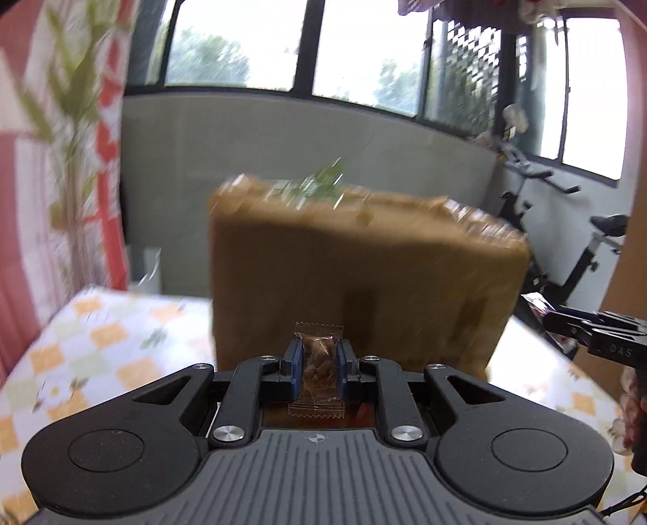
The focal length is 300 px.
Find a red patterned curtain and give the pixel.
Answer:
(61, 141)

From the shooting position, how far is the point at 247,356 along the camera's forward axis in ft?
0.862

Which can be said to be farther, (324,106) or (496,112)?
(496,112)

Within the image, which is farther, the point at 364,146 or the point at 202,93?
the point at 364,146

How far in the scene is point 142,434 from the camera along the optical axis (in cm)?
5.4

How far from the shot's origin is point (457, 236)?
230 millimetres

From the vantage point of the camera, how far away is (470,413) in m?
0.063

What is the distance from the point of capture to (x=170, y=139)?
1178mm

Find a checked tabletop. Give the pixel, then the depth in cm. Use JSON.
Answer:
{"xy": [101, 343], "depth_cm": 34.7}

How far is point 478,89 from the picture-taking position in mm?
1671

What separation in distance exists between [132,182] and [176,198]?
0.807ft

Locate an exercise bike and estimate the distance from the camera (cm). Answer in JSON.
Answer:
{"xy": [578, 273], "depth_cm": 103.5}

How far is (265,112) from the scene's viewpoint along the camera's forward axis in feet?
4.152

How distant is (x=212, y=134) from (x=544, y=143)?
203.4cm

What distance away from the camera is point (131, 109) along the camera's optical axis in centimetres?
105.6

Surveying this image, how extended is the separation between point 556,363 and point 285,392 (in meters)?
0.580

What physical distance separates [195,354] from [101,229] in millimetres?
449

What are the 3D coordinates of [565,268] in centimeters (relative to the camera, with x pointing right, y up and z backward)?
(139.0, 3.1, -128.4)

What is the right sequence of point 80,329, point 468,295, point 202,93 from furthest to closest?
point 202,93, point 80,329, point 468,295

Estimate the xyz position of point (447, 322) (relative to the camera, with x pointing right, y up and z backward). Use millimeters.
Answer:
(122, -46, -263)
